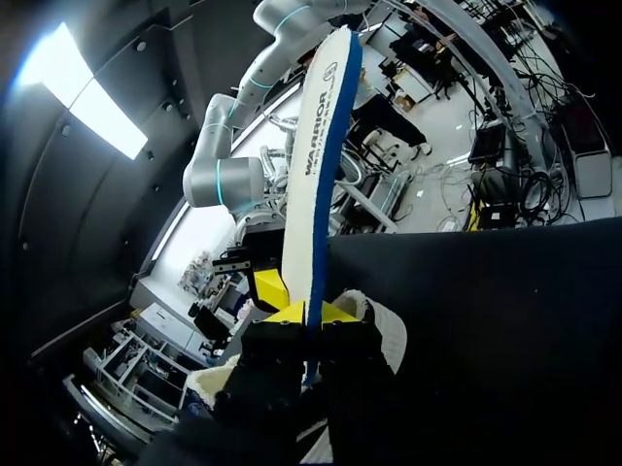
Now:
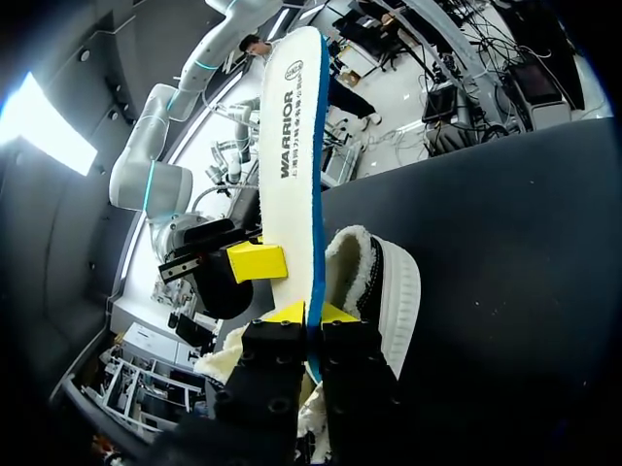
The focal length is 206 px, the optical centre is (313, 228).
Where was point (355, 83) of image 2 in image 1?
[409, 109]
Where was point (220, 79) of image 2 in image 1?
[277, 88]
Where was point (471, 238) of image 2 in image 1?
[453, 336]
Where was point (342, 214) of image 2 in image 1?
[361, 269]
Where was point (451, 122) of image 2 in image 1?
[496, 166]
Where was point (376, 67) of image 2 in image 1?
[431, 94]
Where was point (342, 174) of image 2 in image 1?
[386, 202]
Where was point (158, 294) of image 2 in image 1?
[186, 282]
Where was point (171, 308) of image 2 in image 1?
[195, 298]
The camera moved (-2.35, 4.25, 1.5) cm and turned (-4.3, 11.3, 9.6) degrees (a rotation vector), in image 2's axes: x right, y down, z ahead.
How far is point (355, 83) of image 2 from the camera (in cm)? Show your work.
Same point in image 1: (409, 109)
Lens distortion: too large to triangulate
Depth by eye ≈ 333.6 cm
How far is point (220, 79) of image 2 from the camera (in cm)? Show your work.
Same point in image 1: (277, 88)
Lens distortion: too large to triangulate
Depth by eye ≈ 388.4 cm
